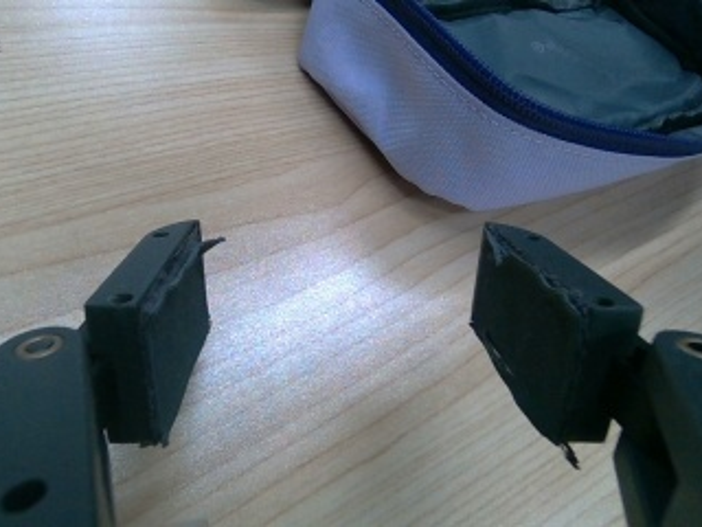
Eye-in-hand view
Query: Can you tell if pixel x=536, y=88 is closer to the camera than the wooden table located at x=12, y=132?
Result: No
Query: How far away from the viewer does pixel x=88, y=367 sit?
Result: 0.063 meters
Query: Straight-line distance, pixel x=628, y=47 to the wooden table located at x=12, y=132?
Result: 0.282 meters
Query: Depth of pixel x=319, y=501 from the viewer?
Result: 0.104 meters
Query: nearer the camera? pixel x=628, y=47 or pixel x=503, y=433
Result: Pixel x=503, y=433
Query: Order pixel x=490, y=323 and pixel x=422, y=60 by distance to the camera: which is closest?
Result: Pixel x=490, y=323
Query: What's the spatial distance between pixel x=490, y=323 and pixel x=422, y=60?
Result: 0.079 meters
